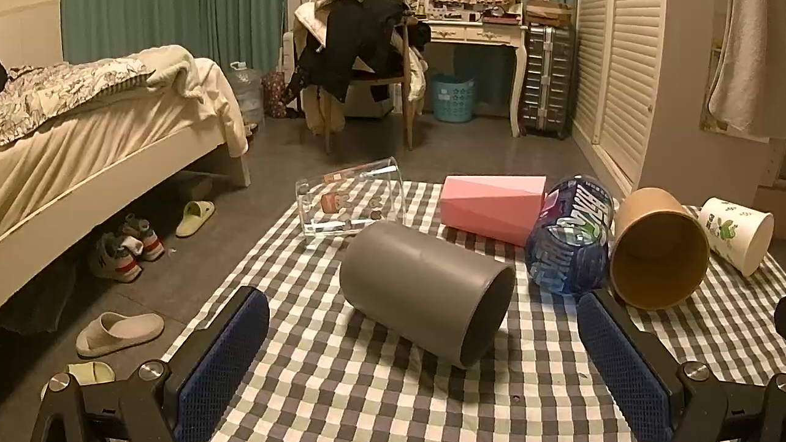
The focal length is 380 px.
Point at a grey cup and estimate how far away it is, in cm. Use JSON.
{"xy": [427, 292], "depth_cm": 20.6}
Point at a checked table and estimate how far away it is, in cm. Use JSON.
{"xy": [375, 439], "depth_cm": 16.8}
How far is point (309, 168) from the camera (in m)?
1.822
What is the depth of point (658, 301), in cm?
25.9
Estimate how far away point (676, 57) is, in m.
0.999
